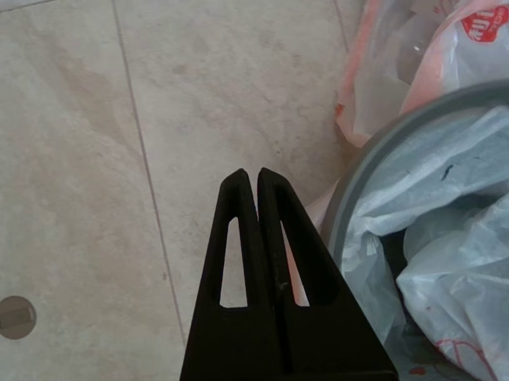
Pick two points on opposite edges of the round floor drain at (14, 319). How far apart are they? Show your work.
Actual span ≈ 6.1 cm
Opposite edges: (14, 296), (14, 339)
Span in the image = 339 - 296 = 43 px
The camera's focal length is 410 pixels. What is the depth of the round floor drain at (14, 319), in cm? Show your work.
Distance = focal length * actual span / span in the image = 410 * 6.1 / 43 = 58.2 cm
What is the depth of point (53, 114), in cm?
59.1
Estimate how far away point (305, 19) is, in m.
0.575
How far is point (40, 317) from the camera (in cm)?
57.9
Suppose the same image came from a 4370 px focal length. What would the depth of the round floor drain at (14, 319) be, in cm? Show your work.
Distance = focal length * actual span / span in the image = 4370 * 6.1 / 43 = 619.9 cm
